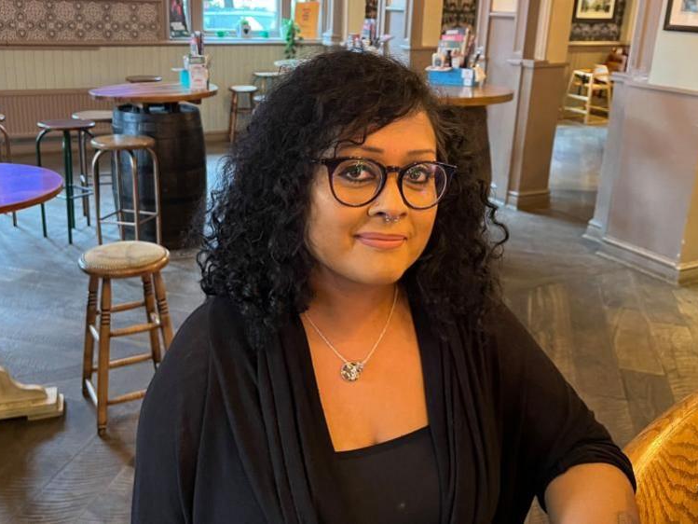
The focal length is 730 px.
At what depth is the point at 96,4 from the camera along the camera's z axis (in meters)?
6.93

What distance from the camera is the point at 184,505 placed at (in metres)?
1.05

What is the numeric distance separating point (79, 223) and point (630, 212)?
360cm

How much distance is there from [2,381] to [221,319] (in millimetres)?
1929

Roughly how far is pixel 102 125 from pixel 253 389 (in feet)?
22.6

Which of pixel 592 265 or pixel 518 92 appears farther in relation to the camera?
pixel 518 92

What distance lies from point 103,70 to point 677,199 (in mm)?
5402

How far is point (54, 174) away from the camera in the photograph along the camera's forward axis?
261cm

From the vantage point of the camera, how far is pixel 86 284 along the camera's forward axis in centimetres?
395

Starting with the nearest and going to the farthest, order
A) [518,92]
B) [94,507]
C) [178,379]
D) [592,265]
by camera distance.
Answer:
1. [178,379]
2. [94,507]
3. [592,265]
4. [518,92]

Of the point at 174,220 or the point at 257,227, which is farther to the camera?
the point at 174,220

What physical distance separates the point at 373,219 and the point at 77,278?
11.1 feet

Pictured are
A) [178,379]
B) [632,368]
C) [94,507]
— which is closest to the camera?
[178,379]

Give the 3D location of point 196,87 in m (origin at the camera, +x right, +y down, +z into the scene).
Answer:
(-0.95, -1.08, 4.53)

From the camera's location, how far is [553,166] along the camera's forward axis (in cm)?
723

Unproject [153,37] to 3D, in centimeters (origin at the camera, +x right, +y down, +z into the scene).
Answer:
(-197, -225, 731)

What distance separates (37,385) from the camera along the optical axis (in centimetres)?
284

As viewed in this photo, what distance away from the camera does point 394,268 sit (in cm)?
105

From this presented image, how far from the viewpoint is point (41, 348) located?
3.22 metres

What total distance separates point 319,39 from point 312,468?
7.79 metres

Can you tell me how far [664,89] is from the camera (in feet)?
13.7

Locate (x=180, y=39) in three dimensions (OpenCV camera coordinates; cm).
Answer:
(-173, -228, 747)

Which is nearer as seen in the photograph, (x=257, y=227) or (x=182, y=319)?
(x=257, y=227)
